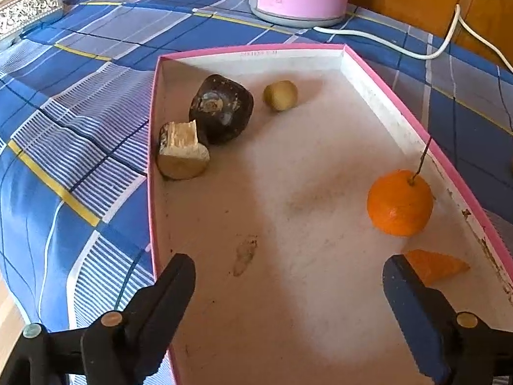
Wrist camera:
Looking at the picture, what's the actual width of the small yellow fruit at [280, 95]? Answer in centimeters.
I'd say 3 centimeters.
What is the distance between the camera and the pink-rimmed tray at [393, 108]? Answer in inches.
Roughly 9 inches.
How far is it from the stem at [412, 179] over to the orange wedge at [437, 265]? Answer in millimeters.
Just about 52 millimeters.
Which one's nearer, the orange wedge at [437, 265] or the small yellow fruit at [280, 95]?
Looks like the orange wedge.
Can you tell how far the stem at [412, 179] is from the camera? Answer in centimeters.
Around 16 centimeters.
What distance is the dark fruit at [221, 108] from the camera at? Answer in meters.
Approximately 0.20 meters.
